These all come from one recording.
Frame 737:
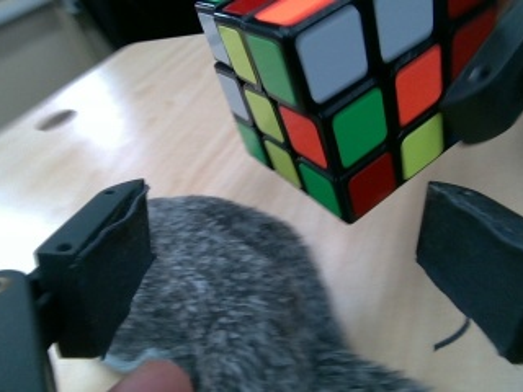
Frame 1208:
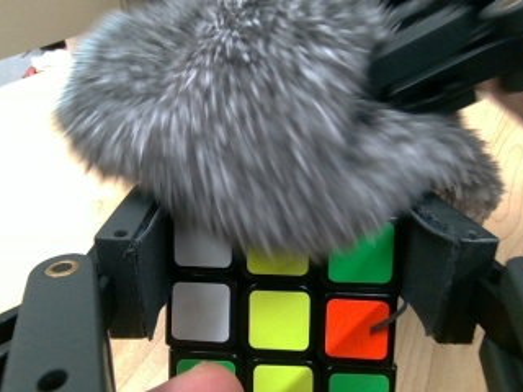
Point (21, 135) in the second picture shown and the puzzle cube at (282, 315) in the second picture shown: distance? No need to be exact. 0.31 meters.
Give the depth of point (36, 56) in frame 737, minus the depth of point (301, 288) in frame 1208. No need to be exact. 1.41 meters.
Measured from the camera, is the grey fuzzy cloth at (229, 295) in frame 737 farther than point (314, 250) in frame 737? No.
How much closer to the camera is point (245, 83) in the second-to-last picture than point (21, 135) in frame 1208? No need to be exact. 0.19 meters.
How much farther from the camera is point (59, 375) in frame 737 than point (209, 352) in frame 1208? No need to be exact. 0.08 meters.
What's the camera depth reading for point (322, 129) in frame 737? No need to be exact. 0.09 meters.
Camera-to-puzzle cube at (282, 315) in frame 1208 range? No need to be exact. 0.09 meters.
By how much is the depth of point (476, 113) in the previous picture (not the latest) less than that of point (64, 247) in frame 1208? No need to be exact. 0.11 meters.
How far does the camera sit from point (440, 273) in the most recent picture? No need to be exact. 0.07 meters.
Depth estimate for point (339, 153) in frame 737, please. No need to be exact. 0.09 meters.
